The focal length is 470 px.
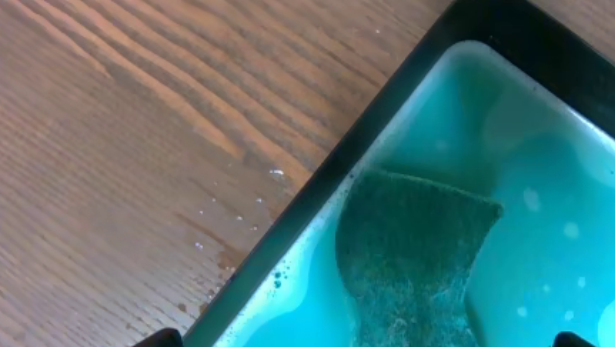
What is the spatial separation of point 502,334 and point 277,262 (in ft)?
0.360

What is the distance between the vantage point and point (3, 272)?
0.224 m

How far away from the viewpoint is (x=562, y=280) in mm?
205

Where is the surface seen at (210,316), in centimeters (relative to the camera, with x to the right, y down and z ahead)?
(-4.1, 6.1, 20.1)

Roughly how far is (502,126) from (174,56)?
167mm

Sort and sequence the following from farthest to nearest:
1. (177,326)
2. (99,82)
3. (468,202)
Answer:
1. (99,82)
2. (177,326)
3. (468,202)

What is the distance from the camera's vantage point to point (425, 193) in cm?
18.7

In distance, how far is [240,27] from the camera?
0.244 m

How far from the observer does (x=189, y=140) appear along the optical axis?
233 mm

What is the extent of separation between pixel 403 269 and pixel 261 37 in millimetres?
137

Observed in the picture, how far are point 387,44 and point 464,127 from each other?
59 mm

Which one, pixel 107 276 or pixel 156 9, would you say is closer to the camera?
pixel 107 276

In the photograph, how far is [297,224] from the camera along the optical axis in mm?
209

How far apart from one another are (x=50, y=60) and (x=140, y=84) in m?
0.045

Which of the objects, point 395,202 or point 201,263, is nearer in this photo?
point 395,202

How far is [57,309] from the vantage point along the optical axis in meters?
0.220

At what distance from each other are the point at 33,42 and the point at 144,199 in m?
0.097

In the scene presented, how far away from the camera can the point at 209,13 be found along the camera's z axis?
24.6cm

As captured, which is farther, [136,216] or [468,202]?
[136,216]

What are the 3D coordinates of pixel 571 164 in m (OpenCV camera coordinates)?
(0.131, -0.004, 0.215)

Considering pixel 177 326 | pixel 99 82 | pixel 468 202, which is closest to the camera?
pixel 468 202

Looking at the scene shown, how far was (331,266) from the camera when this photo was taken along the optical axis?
211 mm

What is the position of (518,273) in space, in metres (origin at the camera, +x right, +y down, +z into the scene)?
(0.100, 0.047, 0.207)
